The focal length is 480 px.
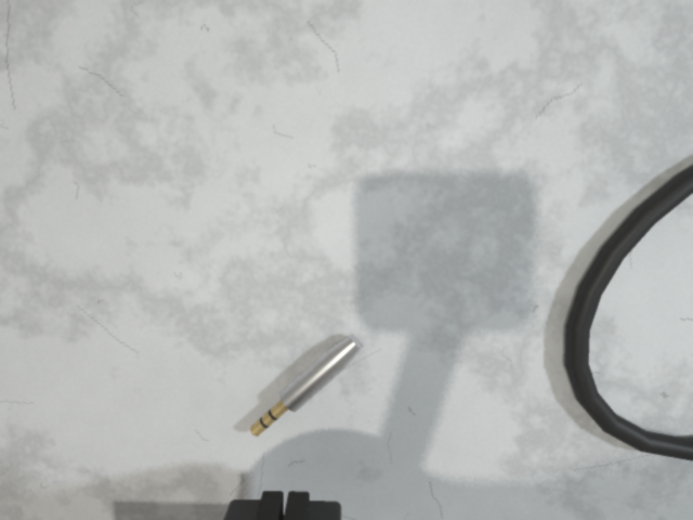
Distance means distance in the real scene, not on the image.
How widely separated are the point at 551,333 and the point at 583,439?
34 millimetres

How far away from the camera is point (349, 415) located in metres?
0.139

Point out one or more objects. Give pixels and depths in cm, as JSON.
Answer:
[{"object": "plug", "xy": [310, 381], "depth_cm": 13.0}]

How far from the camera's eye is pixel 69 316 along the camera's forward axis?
13.5 cm

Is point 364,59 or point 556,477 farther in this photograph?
point 556,477

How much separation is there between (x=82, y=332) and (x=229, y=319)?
4.2 cm

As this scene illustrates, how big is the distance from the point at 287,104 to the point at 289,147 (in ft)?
0.036

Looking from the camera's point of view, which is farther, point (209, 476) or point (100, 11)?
point (209, 476)

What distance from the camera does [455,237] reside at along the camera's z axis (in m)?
0.129

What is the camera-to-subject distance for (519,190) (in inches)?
4.98

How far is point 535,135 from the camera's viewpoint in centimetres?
12.4

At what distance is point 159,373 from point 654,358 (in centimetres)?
14.0

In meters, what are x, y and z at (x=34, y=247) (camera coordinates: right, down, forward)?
(-0.086, -0.003, 0.131)

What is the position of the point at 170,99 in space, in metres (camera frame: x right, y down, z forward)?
(-0.045, -0.041, 0.124)

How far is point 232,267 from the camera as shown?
0.132 m

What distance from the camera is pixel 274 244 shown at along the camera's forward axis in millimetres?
130

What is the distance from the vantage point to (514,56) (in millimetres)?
121
